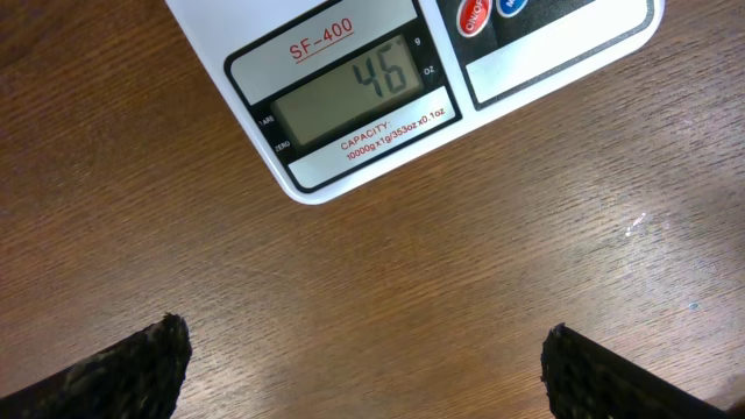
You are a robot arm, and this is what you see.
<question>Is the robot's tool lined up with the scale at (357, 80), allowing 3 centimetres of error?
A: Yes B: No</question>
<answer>B</answer>
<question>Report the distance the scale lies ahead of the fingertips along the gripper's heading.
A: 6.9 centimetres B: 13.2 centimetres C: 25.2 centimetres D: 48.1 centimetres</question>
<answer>A</answer>
